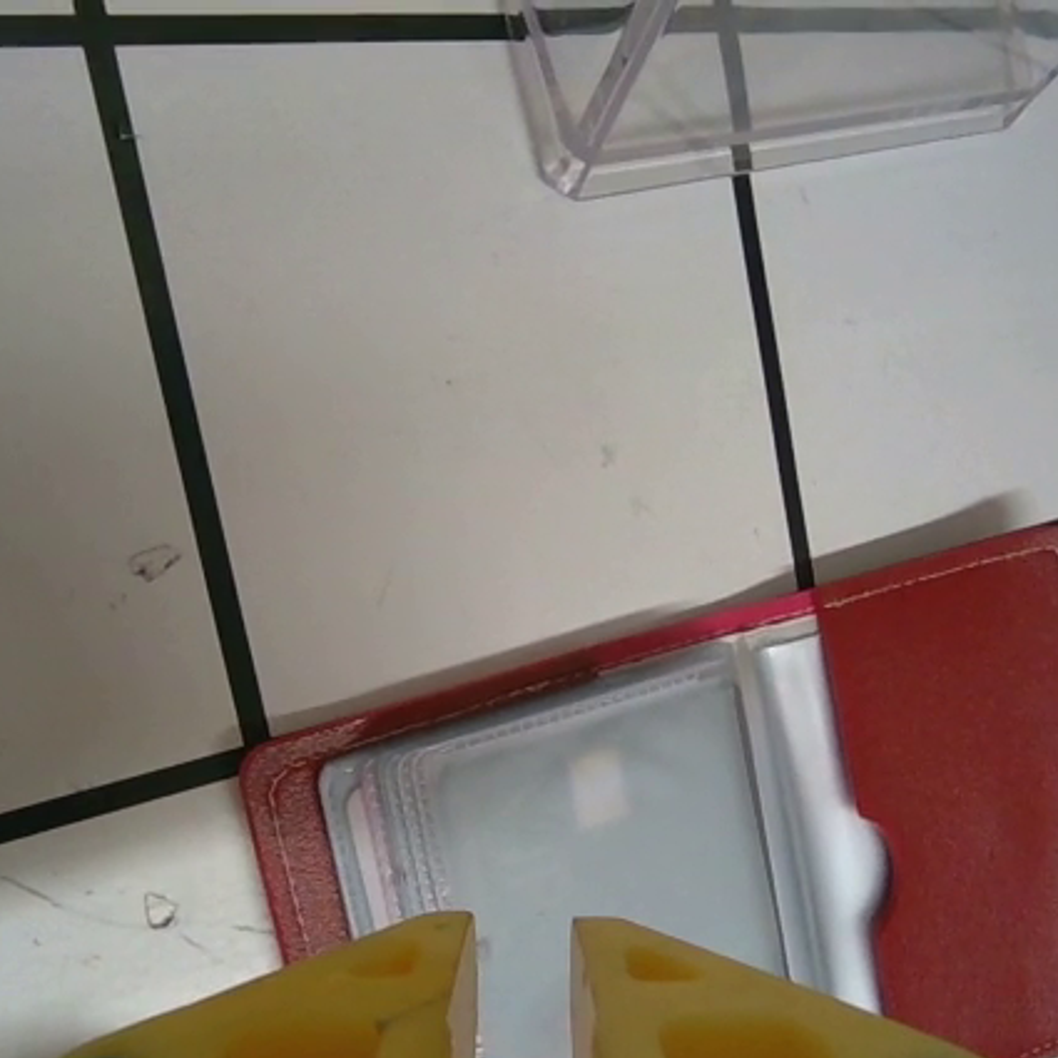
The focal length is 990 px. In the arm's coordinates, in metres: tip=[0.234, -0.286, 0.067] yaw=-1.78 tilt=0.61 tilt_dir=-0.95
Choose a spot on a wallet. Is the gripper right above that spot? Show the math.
Wallet: pixel (840, 785)
Going straight down, the gripper lands at: (374, 838)
Error right in the picture ≈ 0.086 m
Error up in the picture ≈ 0.001 m
Picture right, in the arm's axes = (cos(yaw), sin(yaw)) = (cos(-1.78), sin(-1.78)) = (-0.208, -0.978)
Picture up, in the arm's axes = (-sin(yaw), cos(yaw)) = (0.978, -0.208)
Move = error right × picture right + error up × picture up = 0.086 × (-0.208, -0.978) + 0.001 × (0.978, -0.208) = (-0.017, -0.084) m
New position = tip + move = (0.234, -0.286) + (-0.017, -0.084) = (0.217, -0.370) m
Distance to move = √((-0.017)² + (-0.084)²) = 0.086 m
Lined up (within 0.02 m)? 0.086 ≥ 0.02, so no
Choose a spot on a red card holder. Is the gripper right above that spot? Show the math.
Red card holder: pixel (954, 648)
Going straight down, the gripper lands at: (374, 838)
Error right in the picture ≈ 0.111 m
Error up in the picture ≈ 0.023 m
Picture right, in the arm's axes = (cos(yaw), sin(yaw)) = (cos(-1.78), sin(-1.78)) = (-0.208, -0.978)
Picture up, in the arm's axes = (-sin(yaw), cos(yaw)) = (0.978, -0.208)
Move = error right × picture right + error up × picture up = 0.111 × (-0.208, -0.978) + 0.023 × (0.978, -0.208) = (-0.001, -0.113) m
New position = tip + move = (0.234, -0.286) + (-0.001, -0.113) = (0.233, -0.399) m
Distance to move = √((-0.001)² + (-0.113)²) = 0.113 m
Lined up (within 0.02 m)? 0.113 ≥ 0.02, so no
